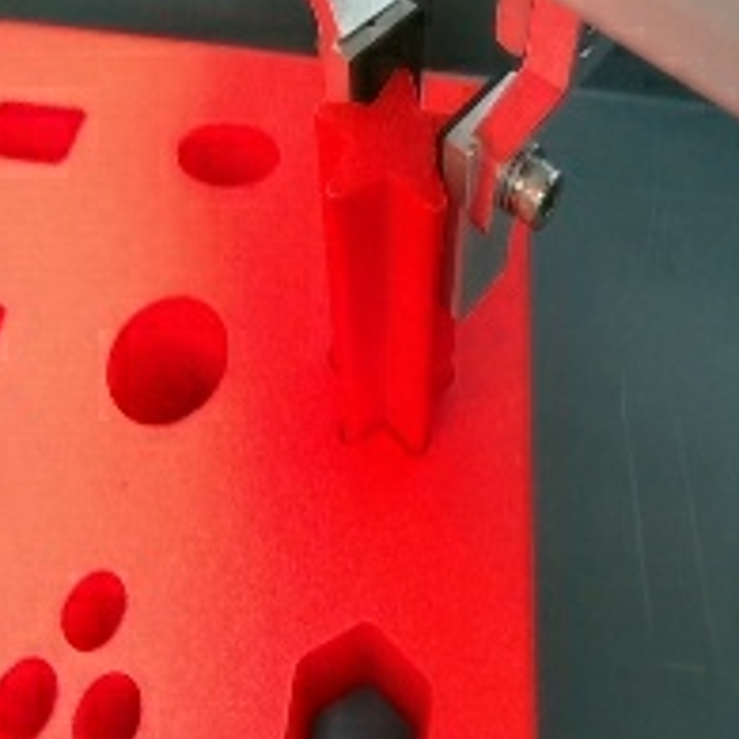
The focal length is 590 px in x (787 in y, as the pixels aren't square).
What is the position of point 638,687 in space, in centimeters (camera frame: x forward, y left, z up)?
(18.6, -8.6, -7.7)

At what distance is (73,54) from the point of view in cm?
24.0

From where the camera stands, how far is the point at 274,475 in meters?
0.162

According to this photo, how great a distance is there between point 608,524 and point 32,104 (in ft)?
0.805

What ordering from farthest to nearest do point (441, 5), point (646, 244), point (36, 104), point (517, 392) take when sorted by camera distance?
point (441, 5) > point (646, 244) > point (36, 104) > point (517, 392)

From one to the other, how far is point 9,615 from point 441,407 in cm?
11.7

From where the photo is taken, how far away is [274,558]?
152mm

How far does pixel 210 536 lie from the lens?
0.155m

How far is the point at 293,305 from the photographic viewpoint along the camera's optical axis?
0.187m

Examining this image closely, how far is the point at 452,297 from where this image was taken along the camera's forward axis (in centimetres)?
13.2

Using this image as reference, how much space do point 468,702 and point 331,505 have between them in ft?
0.164

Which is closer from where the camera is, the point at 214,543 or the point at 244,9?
the point at 214,543

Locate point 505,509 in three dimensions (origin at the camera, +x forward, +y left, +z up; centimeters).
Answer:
(15.9, -3.7, -2.8)

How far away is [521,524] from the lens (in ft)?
0.515

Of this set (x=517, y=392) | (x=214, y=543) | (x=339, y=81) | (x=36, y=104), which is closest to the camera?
(x=339, y=81)

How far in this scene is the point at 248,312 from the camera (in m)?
0.185

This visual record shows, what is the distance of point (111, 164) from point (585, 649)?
206 millimetres

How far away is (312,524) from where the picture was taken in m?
0.156

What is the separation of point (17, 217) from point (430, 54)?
0.208 metres

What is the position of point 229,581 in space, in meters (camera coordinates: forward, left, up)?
(0.150, 0.035, -0.040)

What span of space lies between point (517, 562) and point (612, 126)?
0.715 ft

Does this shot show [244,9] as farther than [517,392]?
Yes

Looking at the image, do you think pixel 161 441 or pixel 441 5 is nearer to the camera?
pixel 161 441
